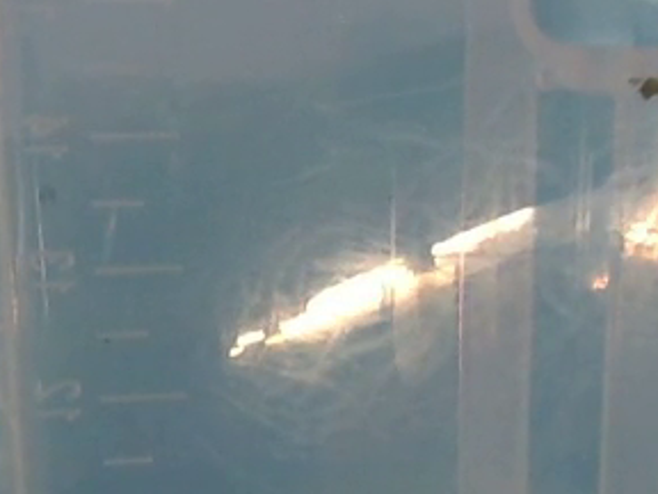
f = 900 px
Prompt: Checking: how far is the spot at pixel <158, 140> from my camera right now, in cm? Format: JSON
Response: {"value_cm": 20.0}

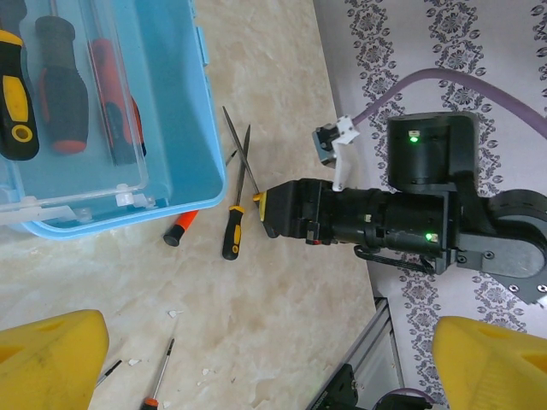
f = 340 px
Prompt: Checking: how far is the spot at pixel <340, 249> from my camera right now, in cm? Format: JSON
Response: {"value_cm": 58.4}

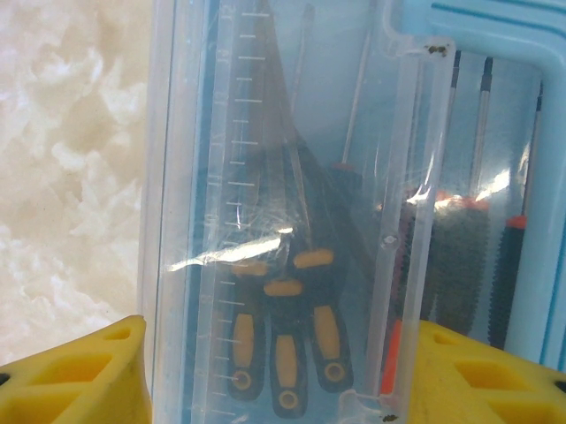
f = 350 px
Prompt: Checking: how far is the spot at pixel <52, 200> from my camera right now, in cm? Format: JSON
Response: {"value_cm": 23.1}

